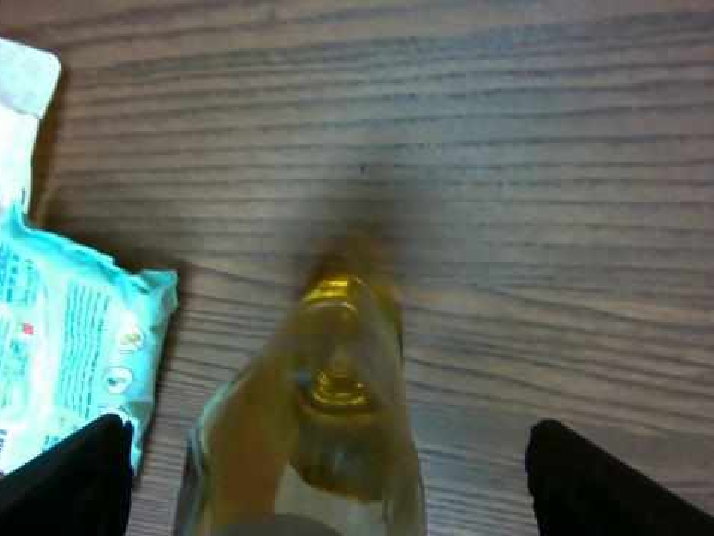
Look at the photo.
the depth at the point at (497, 407)?
Answer:
Close to 20.5 cm.
Depth estimate for the point at (34, 285), please.
Answer:
17.9 cm or so.
Does the gap between the lens and the point at (612, 45) exceed 10 cm? Answer yes or no.
Answer:
Yes.
Which sits in front relative to the camera, the point at (128, 477) or the point at (293, 273)?
Answer:
The closer one is the point at (128, 477).
In this picture, how far from the camera is the point at (259, 343)?
Answer:
The depth is 20.7 cm.
I'd like the distance from the camera to the point at (405, 371).
Answer:
The camera is 20.5 cm from the point at (405, 371).
How far apart, point to point, are the point at (612, 45) and the point at (259, 343)?
Answer:
That's roughly 18.4 cm.
